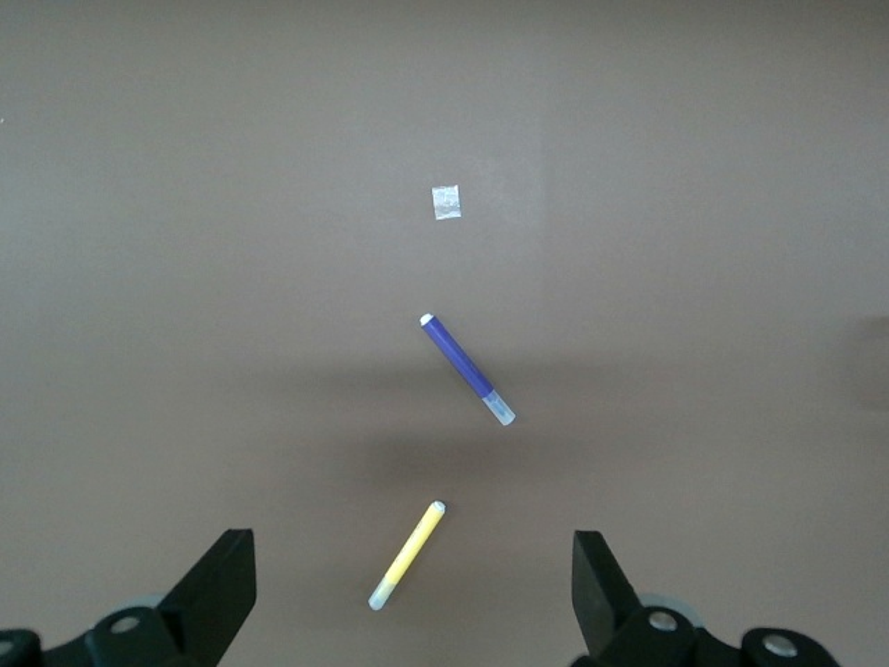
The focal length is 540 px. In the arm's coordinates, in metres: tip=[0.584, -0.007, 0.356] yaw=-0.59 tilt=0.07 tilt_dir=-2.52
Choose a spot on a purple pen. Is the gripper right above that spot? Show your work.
Purple pen: at (431, 323)
Going straight down, the gripper lands at: (447, 346)
Gap right in the image ≈ -0.016 m
Gap up in the image ≈ 0.023 m
Image right, in the arm's axes = (cos(yaw), sin(yaw)) = (cos(-0.59), sin(-0.59)) = (0.831, -0.556)
Image up, in the arm's axes = (-sin(yaw), cos(yaw)) = (0.556, 0.831)
Move = gap right × image right + gap up × image up = -0.016 × (0.831, -0.556) + 0.023 × (0.556, 0.831) = (-0.001, 0.028) m
Target = tip + move = (0.584, -0.007) + (-0.001, 0.028) = (0.583, 0.021) m
Distance to move = √((-0.001)² + 0.028²) = 0.028 m
Lined up (within 0.02 m)? 0.028 ≥ 0.02, so no
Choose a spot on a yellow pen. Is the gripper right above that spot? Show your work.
Yellow pen: at (434, 514)
Going straight down, the gripper lands at: (447, 346)
Gap right in the image ≈ -0.018 m
Gap up in the image ≈ -0.169 m
Image right, in the arm's axes = (cos(yaw), sin(yaw)) = (cos(-0.59), sin(-0.59)) = (0.831, -0.556)
Image up, in the arm's axes = (-sin(yaw), cos(yaw)) = (0.556, 0.831)
Move = gap right × image right + gap up × image up = -0.018 × (0.831, -0.556) + (-0.169) × (0.556, 0.831) = (-0.109, -0.130) m
Target = tip + move = (0.584, -0.007) + (-0.109, -0.130) = (0.475, -0.137) m
Distance to move = √((-0.109)² + (-0.130)²) = 0.170 m
Lined up (within 0.02 m)? 0.170 ≥ 0.02, so no
